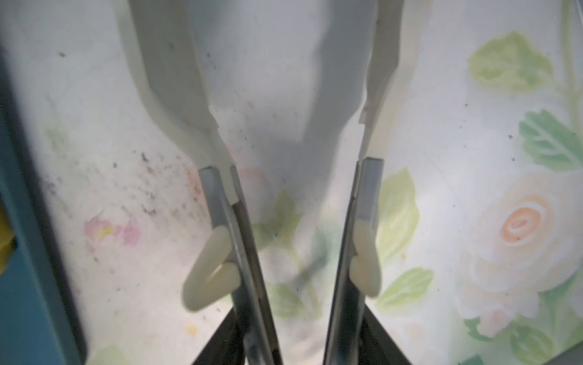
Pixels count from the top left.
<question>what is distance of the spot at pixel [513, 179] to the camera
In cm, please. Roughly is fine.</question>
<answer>about 11 cm</answer>
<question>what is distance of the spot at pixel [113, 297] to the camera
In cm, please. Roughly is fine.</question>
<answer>about 12 cm</answer>
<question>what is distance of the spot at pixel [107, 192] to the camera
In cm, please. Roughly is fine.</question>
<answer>about 10 cm</answer>
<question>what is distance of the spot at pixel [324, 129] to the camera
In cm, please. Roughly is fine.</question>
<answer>about 10 cm</answer>
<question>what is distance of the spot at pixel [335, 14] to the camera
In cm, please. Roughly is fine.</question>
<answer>about 9 cm</answer>
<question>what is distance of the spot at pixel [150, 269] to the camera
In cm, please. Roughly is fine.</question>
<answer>about 11 cm</answer>
